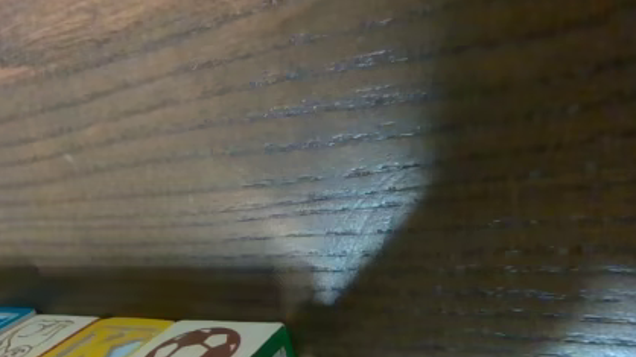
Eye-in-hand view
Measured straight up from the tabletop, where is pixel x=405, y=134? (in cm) 0.0 cm
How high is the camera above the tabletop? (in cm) 7.8 cm
